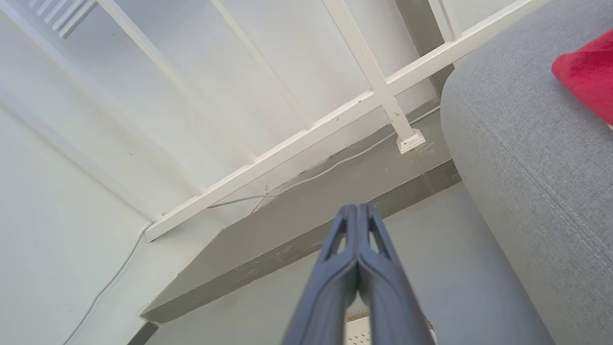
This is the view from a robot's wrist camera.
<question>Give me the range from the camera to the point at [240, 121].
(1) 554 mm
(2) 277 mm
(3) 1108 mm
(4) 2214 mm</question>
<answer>3</answer>
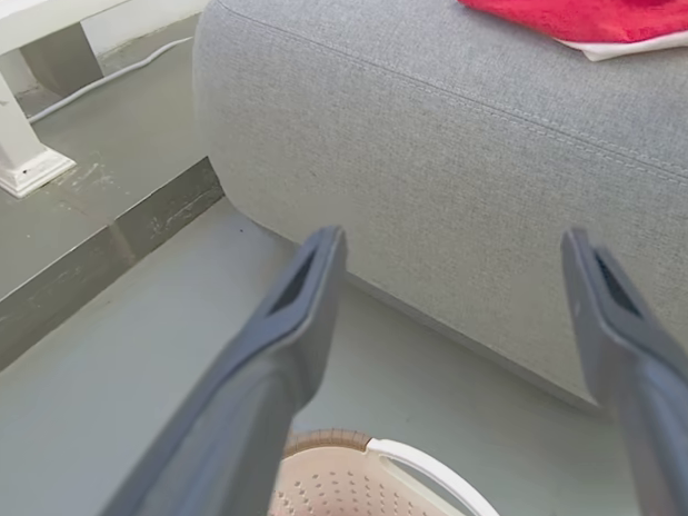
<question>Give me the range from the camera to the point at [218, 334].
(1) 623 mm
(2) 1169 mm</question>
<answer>1</answer>
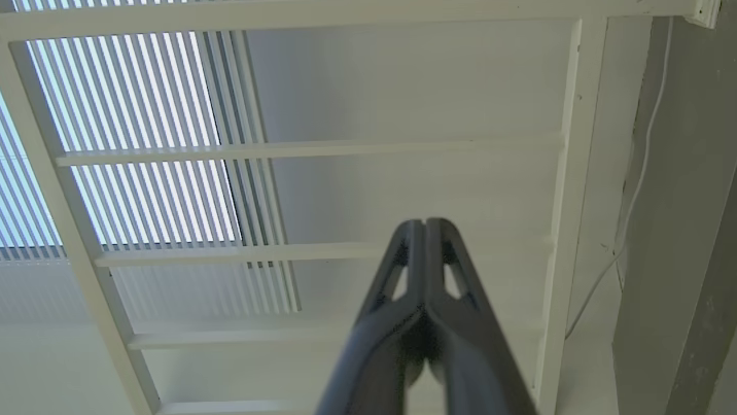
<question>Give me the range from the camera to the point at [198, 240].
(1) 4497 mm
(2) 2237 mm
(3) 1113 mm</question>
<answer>3</answer>
